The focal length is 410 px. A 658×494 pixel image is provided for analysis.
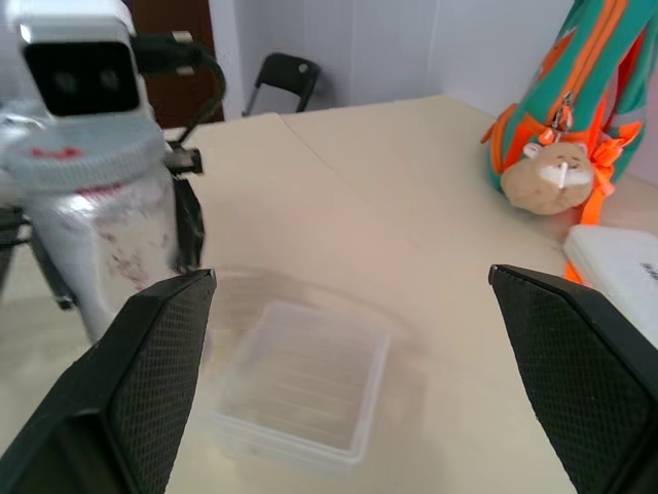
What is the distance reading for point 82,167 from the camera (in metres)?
0.141

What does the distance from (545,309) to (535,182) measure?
1.306 ft

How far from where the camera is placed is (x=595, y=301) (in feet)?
0.237

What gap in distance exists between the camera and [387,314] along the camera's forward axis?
0.348m

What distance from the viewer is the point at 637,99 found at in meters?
0.498

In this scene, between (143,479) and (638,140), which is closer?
(143,479)

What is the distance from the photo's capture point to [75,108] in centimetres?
17.4

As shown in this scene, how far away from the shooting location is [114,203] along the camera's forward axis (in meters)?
0.151

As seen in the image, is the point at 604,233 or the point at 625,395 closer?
the point at 625,395

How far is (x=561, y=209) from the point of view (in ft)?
1.434

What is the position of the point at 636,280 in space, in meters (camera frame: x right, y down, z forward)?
(0.278, 0.034, 0.356)

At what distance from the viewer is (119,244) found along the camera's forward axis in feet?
0.518

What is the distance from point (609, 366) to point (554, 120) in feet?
1.554

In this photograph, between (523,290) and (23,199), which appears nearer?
(523,290)

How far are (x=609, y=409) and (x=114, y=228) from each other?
15.8 cm

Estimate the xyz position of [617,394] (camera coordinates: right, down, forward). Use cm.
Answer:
(4.4, 2.3, 6.0)

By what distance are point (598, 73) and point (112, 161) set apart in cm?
49.2
